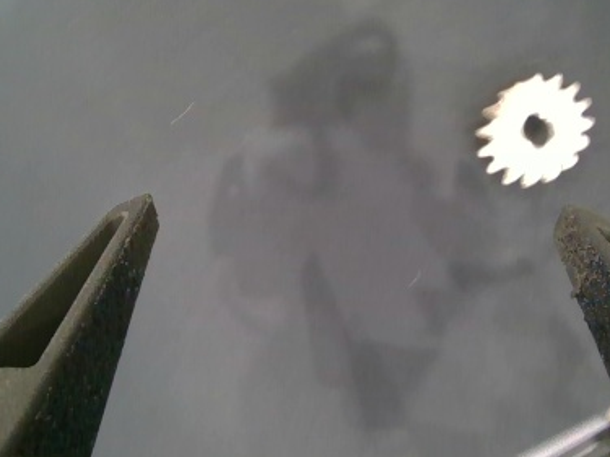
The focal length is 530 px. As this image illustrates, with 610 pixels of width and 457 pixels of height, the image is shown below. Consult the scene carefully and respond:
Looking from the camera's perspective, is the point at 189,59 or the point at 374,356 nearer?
the point at 189,59

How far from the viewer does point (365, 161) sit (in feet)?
0.779

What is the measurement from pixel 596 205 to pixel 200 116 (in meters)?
0.184

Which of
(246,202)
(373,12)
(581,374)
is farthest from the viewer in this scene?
(581,374)

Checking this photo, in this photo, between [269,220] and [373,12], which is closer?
[373,12]

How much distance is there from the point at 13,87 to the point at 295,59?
4.85 inches

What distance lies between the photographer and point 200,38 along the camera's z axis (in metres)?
0.224

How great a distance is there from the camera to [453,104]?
0.229 metres

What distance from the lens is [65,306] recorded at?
0.300 ft

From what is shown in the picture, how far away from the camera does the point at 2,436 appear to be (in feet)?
0.218

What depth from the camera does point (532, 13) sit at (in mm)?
217

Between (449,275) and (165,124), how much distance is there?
149 mm

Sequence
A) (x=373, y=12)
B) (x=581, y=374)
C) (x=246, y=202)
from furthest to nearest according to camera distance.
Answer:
(x=581, y=374)
(x=246, y=202)
(x=373, y=12)

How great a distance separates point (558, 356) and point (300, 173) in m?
0.160

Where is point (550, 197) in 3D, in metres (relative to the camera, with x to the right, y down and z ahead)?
(0.112, -0.014, 0.239)

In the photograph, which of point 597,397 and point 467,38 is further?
point 597,397

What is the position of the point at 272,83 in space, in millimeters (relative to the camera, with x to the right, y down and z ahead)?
(-14, -63, 228)

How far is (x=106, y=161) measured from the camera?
24.0 cm

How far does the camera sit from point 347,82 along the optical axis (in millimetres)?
227

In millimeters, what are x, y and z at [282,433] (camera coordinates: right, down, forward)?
(-12, 109, 280)

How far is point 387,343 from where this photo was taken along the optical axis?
264 millimetres

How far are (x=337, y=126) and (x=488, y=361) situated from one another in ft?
0.464
